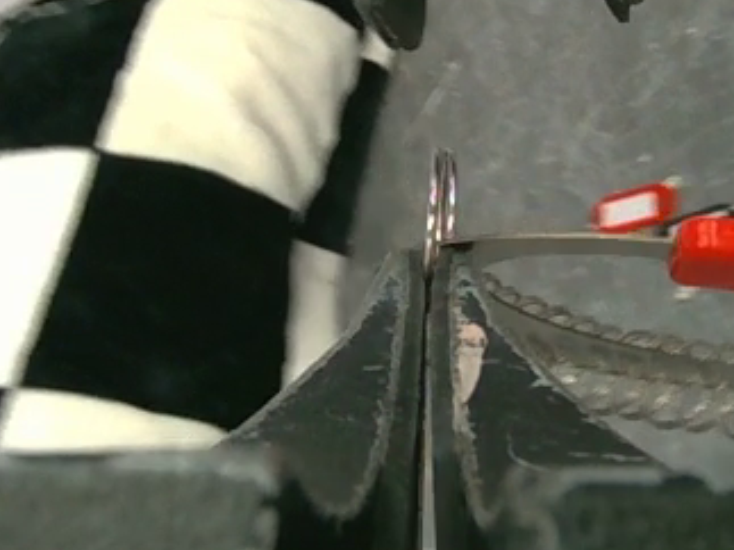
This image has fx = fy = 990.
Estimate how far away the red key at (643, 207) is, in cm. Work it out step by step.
True span ≈ 4.8 cm
Edges: (591, 218), (678, 200)
Span in pixels = √((678 - 591)² + (218 - 200)²) = 89 px
Distance from the camera = focal length × true span / span in pixels = 990 × 4.8 / 89 = 53.4 cm
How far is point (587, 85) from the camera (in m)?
0.588
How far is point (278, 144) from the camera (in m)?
0.630
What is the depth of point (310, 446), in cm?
7.9
